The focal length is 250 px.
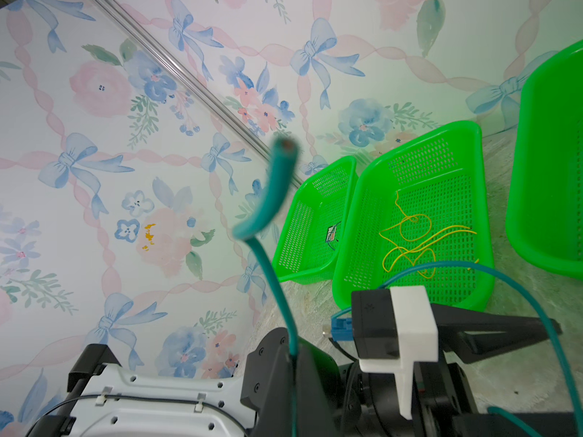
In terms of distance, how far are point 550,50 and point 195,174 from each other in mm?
864

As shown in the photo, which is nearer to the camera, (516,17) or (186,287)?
(516,17)

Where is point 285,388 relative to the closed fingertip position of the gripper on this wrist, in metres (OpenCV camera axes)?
(-0.005, -0.004, -0.023)

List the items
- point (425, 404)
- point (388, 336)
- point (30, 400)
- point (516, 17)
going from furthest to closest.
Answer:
1. point (30, 400)
2. point (516, 17)
3. point (425, 404)
4. point (388, 336)

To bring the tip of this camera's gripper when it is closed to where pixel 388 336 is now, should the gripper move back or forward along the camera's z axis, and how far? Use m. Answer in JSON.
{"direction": "forward", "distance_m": 0.038}

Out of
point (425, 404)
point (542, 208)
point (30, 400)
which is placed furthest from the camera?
point (30, 400)

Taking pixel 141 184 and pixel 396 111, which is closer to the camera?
pixel 396 111

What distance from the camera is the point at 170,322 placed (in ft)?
2.392

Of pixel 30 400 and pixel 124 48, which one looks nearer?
pixel 30 400

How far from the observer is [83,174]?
0.646m

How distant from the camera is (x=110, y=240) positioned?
66.4 centimetres

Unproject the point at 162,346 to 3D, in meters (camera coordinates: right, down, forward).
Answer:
(-0.368, 0.341, 0.711)

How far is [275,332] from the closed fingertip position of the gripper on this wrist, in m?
0.135

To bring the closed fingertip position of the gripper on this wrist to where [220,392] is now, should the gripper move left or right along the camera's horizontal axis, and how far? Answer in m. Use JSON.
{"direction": "left", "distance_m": 0.077}

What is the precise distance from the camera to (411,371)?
5.95 inches

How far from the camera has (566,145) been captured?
0.392m

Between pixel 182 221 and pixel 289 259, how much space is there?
35.2cm

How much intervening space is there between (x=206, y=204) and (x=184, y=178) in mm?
101

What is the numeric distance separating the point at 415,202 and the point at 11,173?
928 mm

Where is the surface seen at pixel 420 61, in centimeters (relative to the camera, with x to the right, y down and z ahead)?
(26.6, -30.1, 49.5)

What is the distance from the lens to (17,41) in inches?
23.63

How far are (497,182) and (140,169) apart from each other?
87.3 centimetres

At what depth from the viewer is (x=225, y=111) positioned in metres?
0.879

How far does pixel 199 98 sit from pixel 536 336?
0.947 metres

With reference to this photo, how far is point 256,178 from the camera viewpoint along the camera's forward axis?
0.948 metres

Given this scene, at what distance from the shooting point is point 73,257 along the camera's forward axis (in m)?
0.615

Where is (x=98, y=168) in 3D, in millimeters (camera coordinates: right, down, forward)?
(-511, -125, 664)
